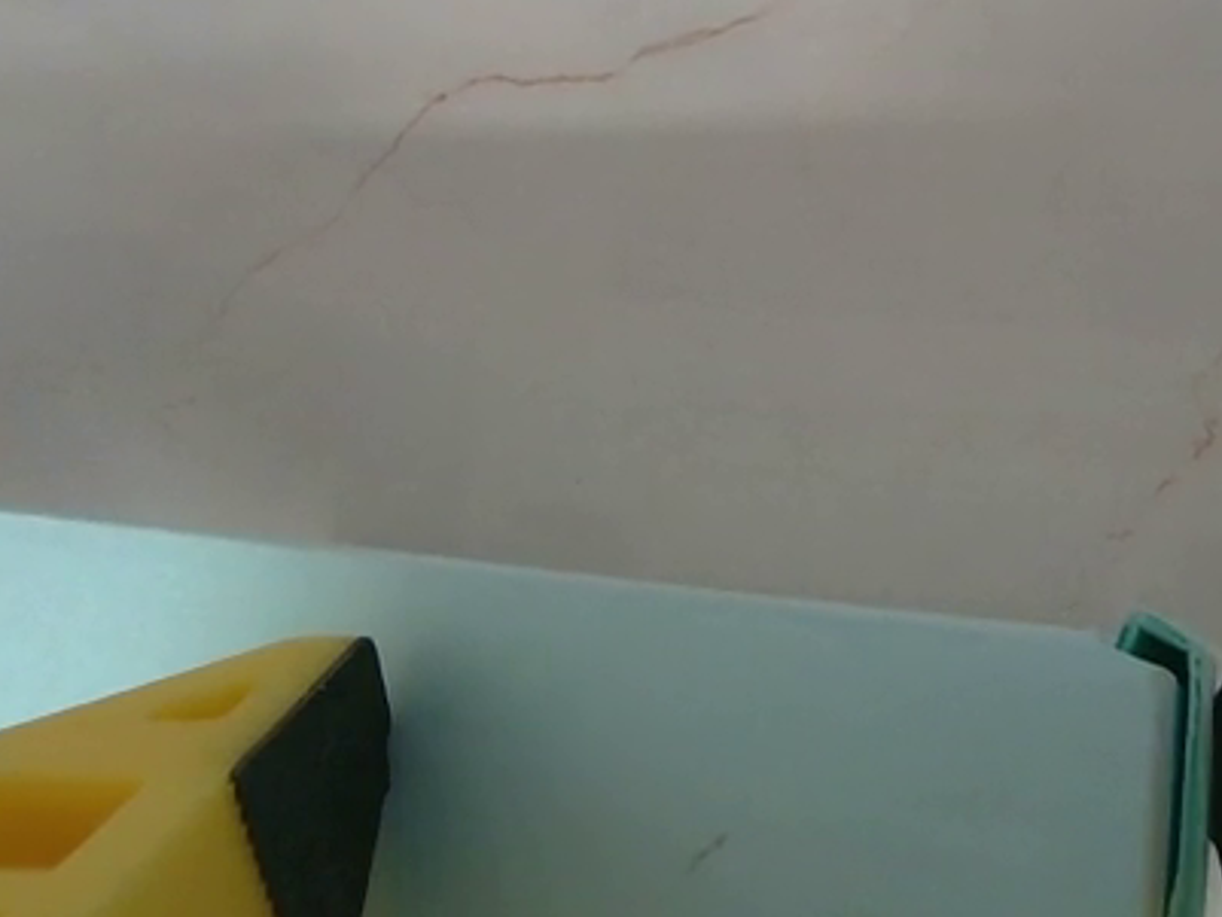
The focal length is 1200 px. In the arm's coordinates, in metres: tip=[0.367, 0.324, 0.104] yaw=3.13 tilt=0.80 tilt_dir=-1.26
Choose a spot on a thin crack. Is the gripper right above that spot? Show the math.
Thin crack: at (1211, 409)
Spot straight below the gripper: (806, 717)
Error right in the image ≈ 0.034 m
Error up in the image ≈ 0.038 m
Image right, in the arm's axes = (cos(yaw), sin(yaw)) = (cos(3.13), sin(3.13)) = (-1.000, 0.012)
Image up, in the arm's axes = (-sin(yaw), cos(yaw)) = (-0.012, -1.000)
Move = error right * image right + error up * image up = 0.034 * (-1.000, 0.012) + 0.038 * (-0.012, -1.000) = (-0.034, -0.038) m
New position = tip + move = (0.367, 0.324) + (-0.034, -0.038) = (0.333, 0.286) m
Distance to move = sqrt((-0.034)^2 + (-0.038)^2) = 0.051 m
Lined up (within 0.02 m)? 0.051 >= 0.02, so no
